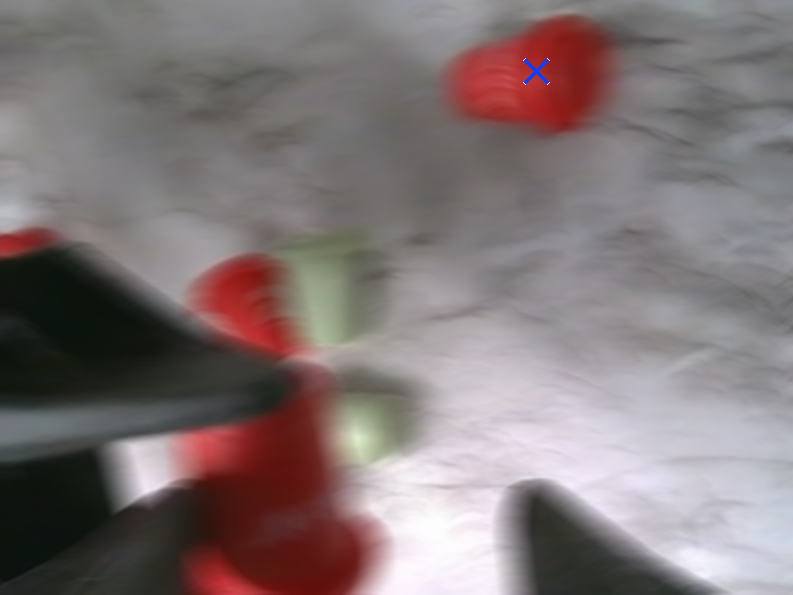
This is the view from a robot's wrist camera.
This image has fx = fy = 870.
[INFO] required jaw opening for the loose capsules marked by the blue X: 3.2 cm
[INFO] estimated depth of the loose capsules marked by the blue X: 26.5 cm
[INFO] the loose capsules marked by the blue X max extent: 4.9 cm
